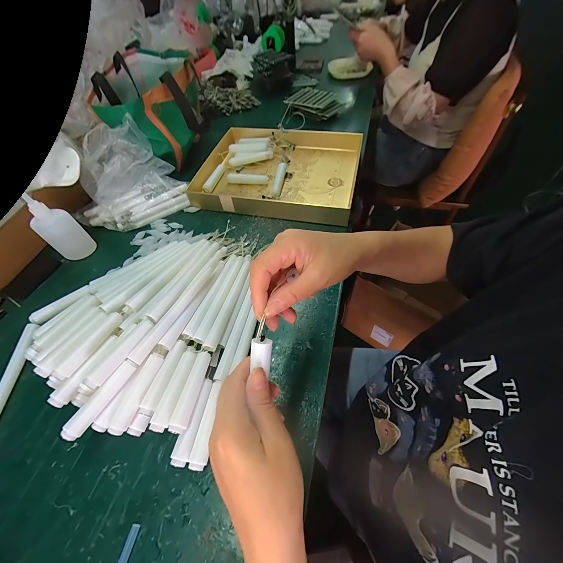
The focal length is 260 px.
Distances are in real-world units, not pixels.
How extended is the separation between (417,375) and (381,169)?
35.78 inches

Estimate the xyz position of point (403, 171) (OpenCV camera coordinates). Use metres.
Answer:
(0.479, -0.430, 1.024)

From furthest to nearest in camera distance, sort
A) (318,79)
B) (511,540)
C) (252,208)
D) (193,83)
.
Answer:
1. (318,79)
2. (193,83)
3. (252,208)
4. (511,540)

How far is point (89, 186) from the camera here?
0.477 m

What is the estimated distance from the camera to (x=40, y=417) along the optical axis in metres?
0.323

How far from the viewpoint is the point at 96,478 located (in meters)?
0.283

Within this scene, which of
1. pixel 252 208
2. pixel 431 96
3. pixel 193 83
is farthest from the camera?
pixel 431 96

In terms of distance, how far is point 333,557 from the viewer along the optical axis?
712mm

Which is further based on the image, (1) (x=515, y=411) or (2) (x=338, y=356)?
(2) (x=338, y=356)

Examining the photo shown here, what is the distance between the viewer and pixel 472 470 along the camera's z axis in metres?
0.200

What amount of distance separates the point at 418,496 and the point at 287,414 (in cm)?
14.3

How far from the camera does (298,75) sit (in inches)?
32.62

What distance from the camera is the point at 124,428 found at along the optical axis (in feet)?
0.933

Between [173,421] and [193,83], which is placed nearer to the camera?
[173,421]

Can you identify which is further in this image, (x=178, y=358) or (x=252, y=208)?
(x=252, y=208)

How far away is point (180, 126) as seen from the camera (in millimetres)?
529

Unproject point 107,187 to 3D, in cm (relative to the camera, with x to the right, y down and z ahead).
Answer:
(-31.1, -16.7, 46.6)

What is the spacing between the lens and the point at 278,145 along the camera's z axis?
0.620m

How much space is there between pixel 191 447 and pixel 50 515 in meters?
0.152

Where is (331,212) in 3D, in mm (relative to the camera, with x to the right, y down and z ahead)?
(87, -120, 455)

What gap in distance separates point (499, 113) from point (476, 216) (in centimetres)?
82.0

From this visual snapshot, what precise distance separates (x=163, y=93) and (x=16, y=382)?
0.516 metres

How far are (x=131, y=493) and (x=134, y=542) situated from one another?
4.0 cm
